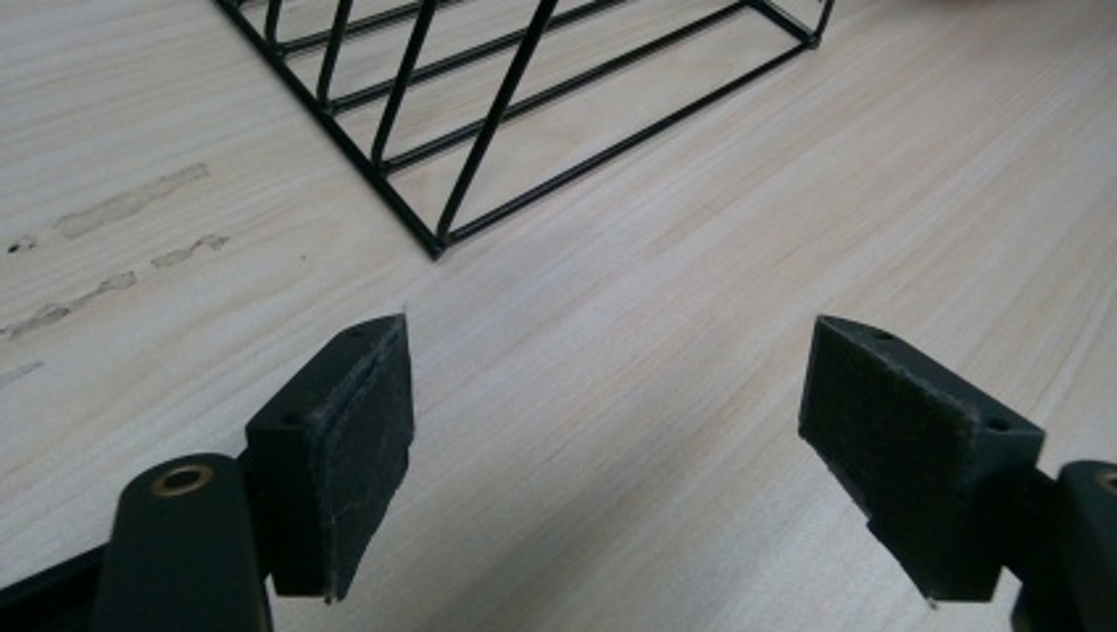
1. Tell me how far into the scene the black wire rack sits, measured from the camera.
roughly 19.3 cm
